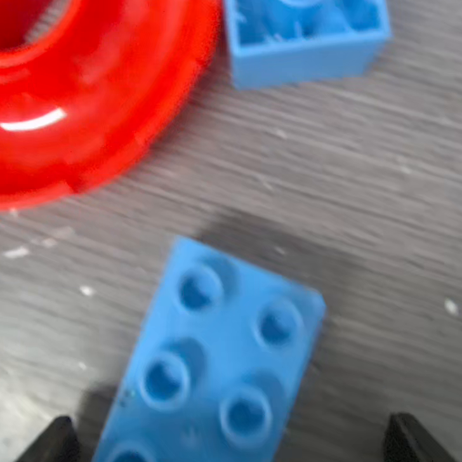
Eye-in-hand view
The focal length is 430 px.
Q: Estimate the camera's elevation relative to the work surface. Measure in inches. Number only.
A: 4.1
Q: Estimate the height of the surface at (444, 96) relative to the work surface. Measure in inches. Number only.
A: 0.0
